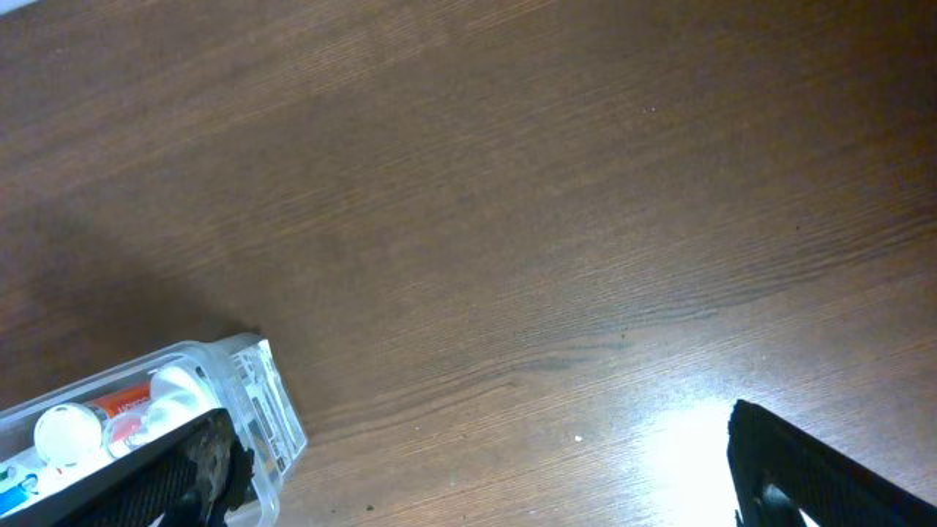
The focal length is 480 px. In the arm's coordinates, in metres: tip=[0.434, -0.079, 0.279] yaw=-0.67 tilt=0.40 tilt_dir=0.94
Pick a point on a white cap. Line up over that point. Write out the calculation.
White cap: pixel (66, 434)
Spot straight below the gripper: (471, 294)
Gap right in the picture ≈ -0.214 m
Gap up in the picture ≈ -0.063 m
Picture right, in the arm's axes = (cos(yaw), sin(yaw)) = (cos(-0.67), sin(-0.67)) = (0.784, -0.621)
Picture up, in the arm's axes = (-sin(yaw), cos(yaw)) = (0.621, 0.784)
Move = gap right · picture right + gap up · picture up = -0.214 · (0.784, -0.621) + (-0.063) · (0.621, 0.784) = (-0.207, 0.084) m
Goal = tip + move = (0.434, -0.079) + (-0.207, 0.084) = (0.227, 0.005) m
Distance to move = √((-0.207)² + 0.084²) = 0.223 m
Lined up before the move (within 0.02 m)? 0.223 ≥ 0.02, so no
